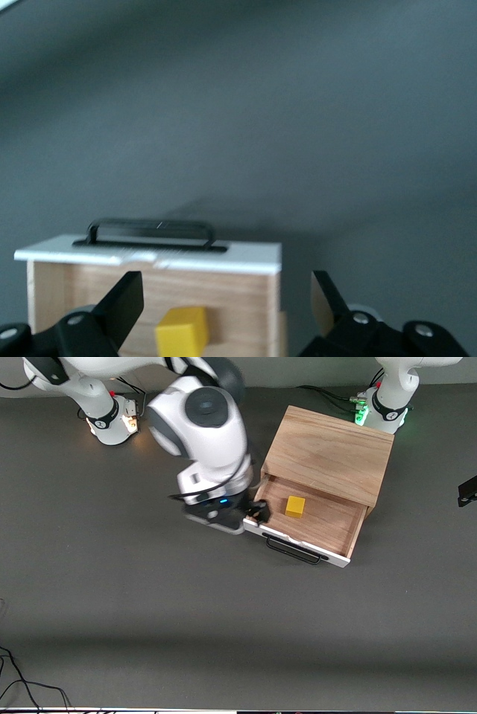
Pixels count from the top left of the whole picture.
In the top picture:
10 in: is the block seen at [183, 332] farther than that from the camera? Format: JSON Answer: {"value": true}
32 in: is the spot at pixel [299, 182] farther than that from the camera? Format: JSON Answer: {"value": false}
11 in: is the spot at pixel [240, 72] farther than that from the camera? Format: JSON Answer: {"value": true}
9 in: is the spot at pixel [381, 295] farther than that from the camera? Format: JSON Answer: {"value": true}
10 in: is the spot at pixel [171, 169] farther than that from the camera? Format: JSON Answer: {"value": true}
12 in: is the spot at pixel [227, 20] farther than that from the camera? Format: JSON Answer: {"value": true}
